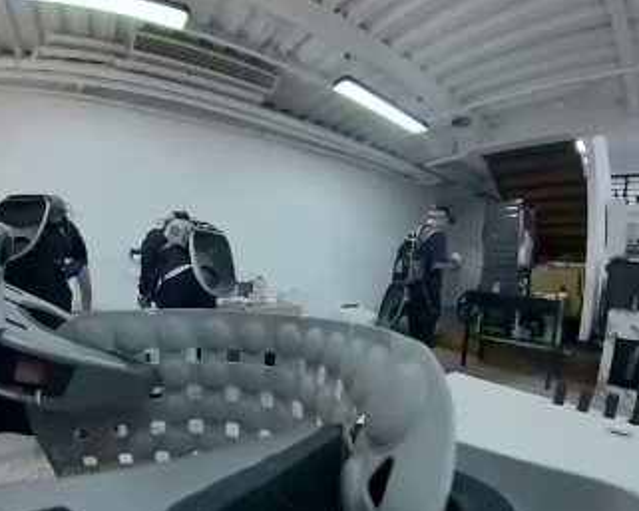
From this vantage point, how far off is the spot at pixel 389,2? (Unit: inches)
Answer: 68.1 in, roughly.
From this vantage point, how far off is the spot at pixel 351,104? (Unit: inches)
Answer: 121.4 in, roughly.
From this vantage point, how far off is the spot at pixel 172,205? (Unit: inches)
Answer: 109.7 in, roughly.
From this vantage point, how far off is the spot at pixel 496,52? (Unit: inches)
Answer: 77.5 in, roughly.
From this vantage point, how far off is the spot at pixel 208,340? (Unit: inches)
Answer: 7.4 in, roughly.
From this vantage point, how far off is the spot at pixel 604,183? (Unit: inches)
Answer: 105.2 in, roughly.
